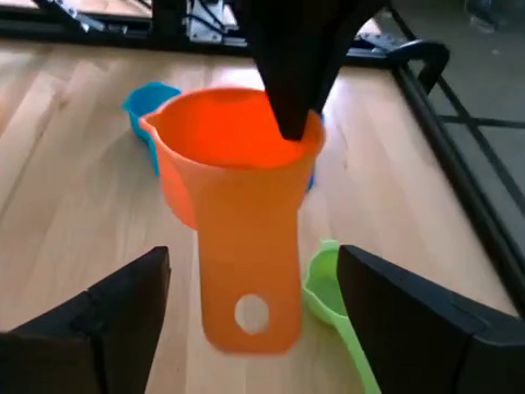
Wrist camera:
- At a constant speed, which of the blue cup near (154, 93) or the orange cup near (228, 201) would the camera reach later if heading straight for it?
- The blue cup
- With a gradient filter shading the upper part of the frame, which of the orange cup near (228, 201) or the blue cup near (154, 93) receives heavier shading?
- The blue cup
- If an ultrasonic sensor beside the lens pinged both, which echo would return last: the blue cup near (154, 93) or the orange cup near (228, 201)?
- The blue cup
